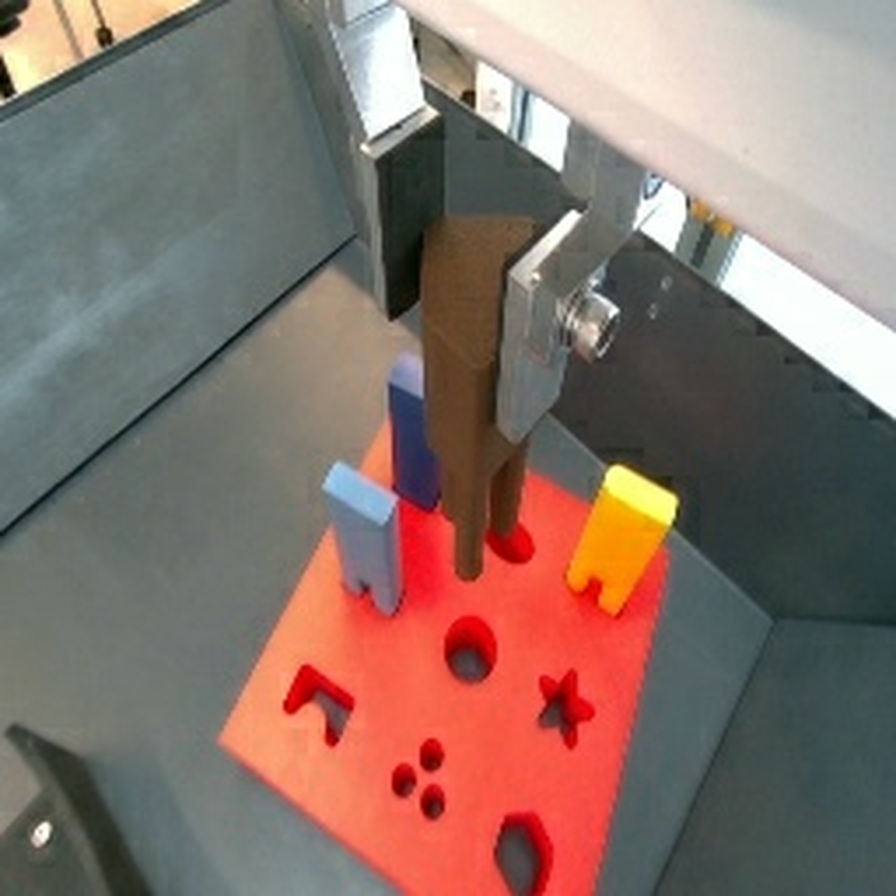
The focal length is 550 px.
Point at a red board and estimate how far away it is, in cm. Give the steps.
Position in the image: (425, 775)
Edges: (294, 592), (621, 760)
Apparent size = √((621 - 294)² + (760 - 592)²) = 368 px
Actual size ≈ 23.0 cm
Distance = focal length · actual size / apparent size = 550 · 23.0 / 368 = 34.4 cm
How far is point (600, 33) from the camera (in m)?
0.07
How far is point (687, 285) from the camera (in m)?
0.36
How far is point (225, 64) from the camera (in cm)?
51.9
